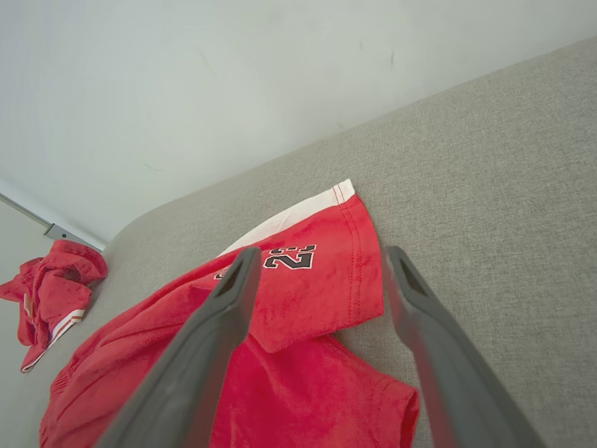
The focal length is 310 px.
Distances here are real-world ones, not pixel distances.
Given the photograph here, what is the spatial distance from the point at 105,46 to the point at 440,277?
2.052ft

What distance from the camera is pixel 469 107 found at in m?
0.258

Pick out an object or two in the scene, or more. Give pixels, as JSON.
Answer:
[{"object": "printed leg", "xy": [319, 292]}]

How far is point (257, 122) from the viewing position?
0.562 meters

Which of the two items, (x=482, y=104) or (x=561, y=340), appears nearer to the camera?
(x=561, y=340)

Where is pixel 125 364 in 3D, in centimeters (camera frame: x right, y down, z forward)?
(-11.4, 9.3, 21.0)

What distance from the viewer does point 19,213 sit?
0.938 m

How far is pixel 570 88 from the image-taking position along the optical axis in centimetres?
20.4

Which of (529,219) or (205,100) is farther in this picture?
(205,100)

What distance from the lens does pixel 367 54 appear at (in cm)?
42.7

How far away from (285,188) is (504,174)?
21.2 cm

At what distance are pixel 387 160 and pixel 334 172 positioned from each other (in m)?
0.058

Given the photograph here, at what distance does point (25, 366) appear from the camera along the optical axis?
18.56 inches

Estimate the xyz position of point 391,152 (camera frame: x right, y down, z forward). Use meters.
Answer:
(0.086, -0.066, 0.274)

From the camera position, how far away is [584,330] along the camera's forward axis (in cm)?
11.9

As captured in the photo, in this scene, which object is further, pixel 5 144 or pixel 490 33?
pixel 5 144

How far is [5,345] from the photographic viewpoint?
847 mm

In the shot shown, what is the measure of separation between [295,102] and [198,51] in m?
0.168
